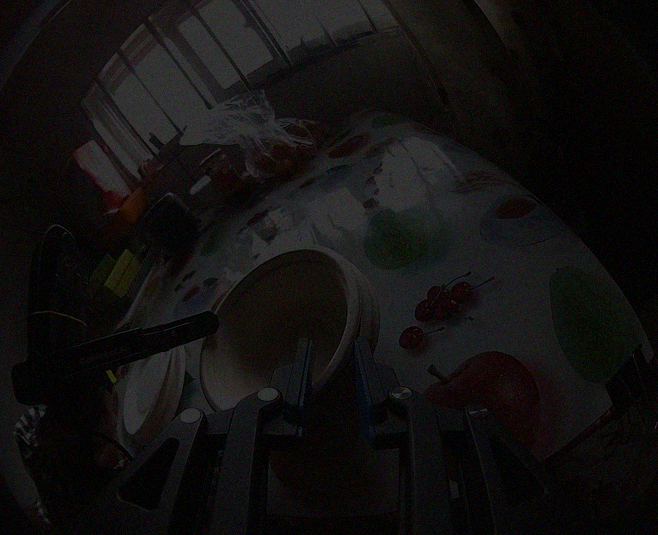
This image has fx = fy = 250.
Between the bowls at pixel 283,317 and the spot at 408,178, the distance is 0.231 metres.
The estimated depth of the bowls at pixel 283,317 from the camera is 0.203 metres.
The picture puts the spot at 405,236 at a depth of 0.241 metres.
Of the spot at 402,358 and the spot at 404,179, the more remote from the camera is the spot at 404,179.
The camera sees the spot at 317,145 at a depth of 0.534 metres.
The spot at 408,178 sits 0.295 metres from the camera.
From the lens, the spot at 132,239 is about 0.686 metres away.
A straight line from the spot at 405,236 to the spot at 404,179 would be 0.105 metres long.
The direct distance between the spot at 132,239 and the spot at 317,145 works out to 0.701 metres.
